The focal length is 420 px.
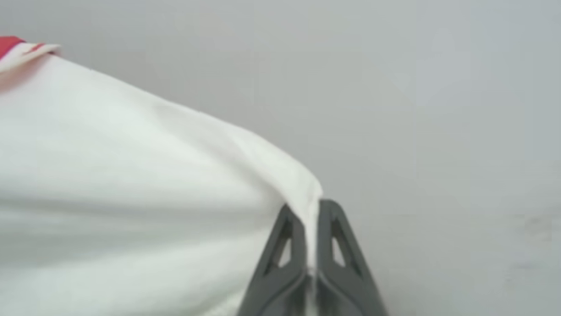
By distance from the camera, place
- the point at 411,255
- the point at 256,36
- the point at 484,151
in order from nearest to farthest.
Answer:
the point at 256,36 → the point at 484,151 → the point at 411,255

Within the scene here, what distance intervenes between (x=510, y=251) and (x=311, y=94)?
0.387m

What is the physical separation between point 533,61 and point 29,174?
1.639 feet

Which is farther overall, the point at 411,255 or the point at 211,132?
the point at 411,255

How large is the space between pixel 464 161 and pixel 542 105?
0.110m

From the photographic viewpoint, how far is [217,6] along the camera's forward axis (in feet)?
1.457

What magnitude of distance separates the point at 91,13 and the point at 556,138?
0.559 metres

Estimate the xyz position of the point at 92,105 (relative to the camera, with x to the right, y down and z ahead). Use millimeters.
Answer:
(-61, -17, 141)

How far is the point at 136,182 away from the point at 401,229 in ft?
1.648

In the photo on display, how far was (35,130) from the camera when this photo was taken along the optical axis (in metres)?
0.138

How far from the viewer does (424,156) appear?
20.47 inches

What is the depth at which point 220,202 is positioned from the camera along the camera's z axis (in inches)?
5.00

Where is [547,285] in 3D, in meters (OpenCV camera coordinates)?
(0.426, 0.203, 0.618)

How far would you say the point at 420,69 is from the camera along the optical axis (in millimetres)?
468

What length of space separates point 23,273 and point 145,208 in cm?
5.4

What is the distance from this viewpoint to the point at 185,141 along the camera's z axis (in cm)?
13.3

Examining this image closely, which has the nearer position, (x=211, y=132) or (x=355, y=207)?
(x=211, y=132)

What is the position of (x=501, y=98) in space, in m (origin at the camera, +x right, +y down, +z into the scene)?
(0.261, -0.071, 0.480)

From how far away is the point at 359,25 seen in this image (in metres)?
0.448

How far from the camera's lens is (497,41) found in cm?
44.8

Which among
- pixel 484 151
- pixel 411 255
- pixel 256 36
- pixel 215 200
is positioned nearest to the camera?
pixel 215 200

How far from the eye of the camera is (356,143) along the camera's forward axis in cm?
51.4

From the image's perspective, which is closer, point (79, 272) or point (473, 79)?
point (79, 272)
